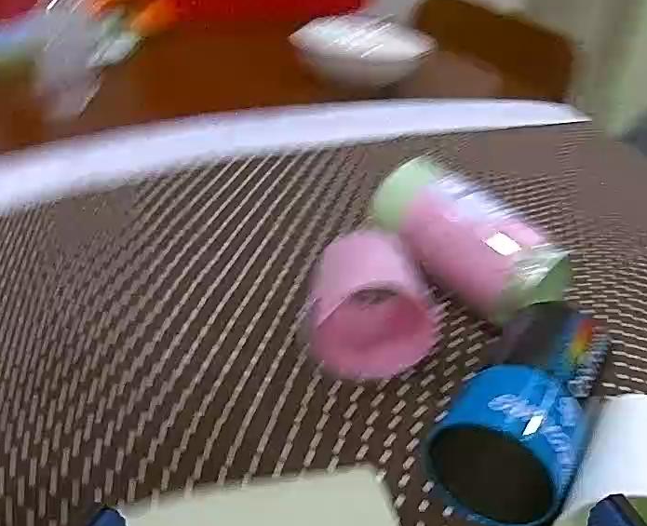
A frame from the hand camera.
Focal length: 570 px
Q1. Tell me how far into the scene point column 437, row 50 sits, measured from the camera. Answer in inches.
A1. about 37.1 in

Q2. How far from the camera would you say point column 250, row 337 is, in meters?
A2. about 0.329 m

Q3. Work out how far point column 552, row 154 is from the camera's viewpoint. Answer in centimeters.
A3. about 62.3 cm

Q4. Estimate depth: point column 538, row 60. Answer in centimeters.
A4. about 96.2 cm

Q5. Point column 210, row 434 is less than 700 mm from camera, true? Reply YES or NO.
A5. YES

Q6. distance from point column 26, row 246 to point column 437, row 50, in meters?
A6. about 0.780 m

